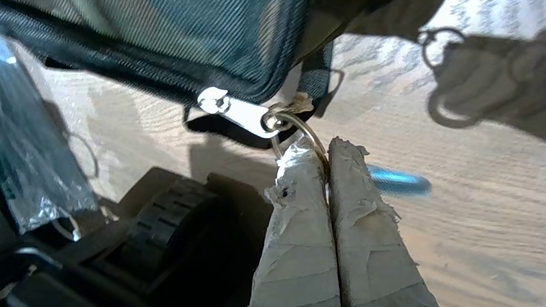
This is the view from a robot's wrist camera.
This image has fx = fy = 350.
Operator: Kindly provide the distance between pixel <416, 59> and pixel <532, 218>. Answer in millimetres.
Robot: ~155 mm
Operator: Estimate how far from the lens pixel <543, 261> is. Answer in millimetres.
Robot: ~270 mm
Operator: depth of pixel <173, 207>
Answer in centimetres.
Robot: ~38.0 cm
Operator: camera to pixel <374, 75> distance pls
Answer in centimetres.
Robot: ~27.0 cm
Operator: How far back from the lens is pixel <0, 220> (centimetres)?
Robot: ~66.4 cm
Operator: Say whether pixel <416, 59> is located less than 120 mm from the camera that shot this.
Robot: no
